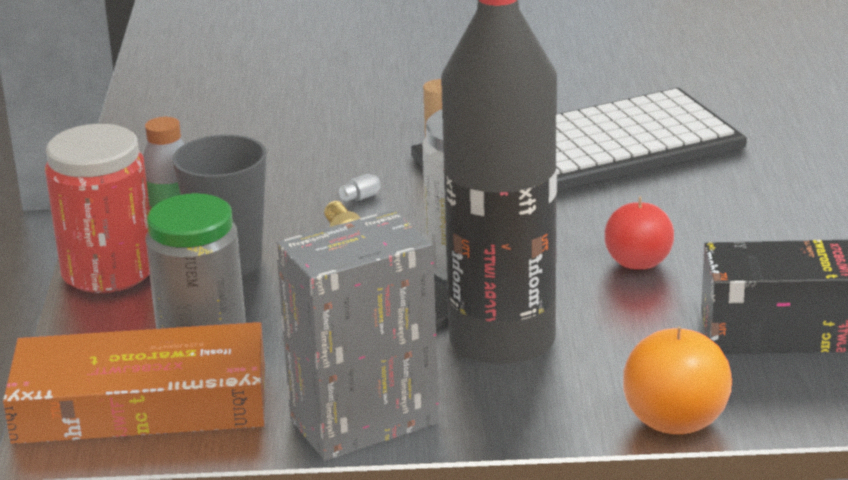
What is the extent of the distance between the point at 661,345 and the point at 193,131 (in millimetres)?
681

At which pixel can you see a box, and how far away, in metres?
(359,332), 1.304 metres

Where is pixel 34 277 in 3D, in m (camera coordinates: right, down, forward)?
(-0.690, 0.066, 3.204)

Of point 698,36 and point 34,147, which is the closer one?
point 698,36

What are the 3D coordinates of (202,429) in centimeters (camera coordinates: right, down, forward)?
(-16.9, 14.4, 137.8)

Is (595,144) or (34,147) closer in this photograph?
(595,144)

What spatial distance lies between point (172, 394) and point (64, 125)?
2055 mm

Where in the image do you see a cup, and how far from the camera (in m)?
[230,186], 1.526 m

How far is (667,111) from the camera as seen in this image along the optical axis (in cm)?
180.7

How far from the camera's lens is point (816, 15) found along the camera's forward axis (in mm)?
2054

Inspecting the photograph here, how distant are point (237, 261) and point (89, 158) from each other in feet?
0.53

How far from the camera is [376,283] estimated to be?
1.29 meters

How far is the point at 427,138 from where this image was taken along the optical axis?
1.51 meters

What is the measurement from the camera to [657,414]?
1323 mm

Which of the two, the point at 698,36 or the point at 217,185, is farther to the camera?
the point at 698,36

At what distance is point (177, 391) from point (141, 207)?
0.792 ft

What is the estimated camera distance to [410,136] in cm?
181.4

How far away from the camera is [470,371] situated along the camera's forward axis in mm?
1439

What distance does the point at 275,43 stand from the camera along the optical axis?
2.03 meters
